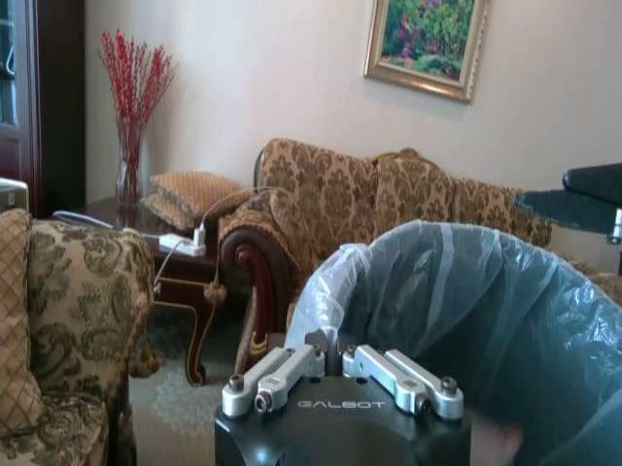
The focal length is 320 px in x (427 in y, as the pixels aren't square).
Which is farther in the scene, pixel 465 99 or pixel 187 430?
pixel 465 99

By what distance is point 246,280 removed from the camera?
1.359 meters

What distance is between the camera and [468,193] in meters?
2.072

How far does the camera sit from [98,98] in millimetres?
1976

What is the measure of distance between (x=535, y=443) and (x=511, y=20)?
2.598m

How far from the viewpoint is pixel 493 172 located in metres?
2.356

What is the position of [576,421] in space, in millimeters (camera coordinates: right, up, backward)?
(193, -104, -231)

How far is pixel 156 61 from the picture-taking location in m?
1.922

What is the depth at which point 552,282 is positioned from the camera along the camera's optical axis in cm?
24.6

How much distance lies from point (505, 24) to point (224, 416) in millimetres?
2733

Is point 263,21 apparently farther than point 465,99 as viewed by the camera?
No

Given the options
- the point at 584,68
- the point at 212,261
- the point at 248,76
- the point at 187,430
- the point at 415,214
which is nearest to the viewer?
the point at 187,430

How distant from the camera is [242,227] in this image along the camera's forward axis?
4.376ft

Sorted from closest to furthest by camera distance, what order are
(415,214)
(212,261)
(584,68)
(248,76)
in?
(212,261), (415,214), (248,76), (584,68)

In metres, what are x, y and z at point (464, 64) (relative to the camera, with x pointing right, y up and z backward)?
(1.039, 0.890, -2.199)

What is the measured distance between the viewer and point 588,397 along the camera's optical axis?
0.226 meters

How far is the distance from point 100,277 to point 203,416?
0.726 m

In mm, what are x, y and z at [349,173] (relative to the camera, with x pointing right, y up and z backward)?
(211, 285, -1963)

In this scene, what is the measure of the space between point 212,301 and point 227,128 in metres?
1.067

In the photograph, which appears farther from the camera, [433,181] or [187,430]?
[433,181]

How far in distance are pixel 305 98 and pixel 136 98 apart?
1031 mm

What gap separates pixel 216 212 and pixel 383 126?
4.105 ft

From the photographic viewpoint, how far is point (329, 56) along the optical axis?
210.8 centimetres
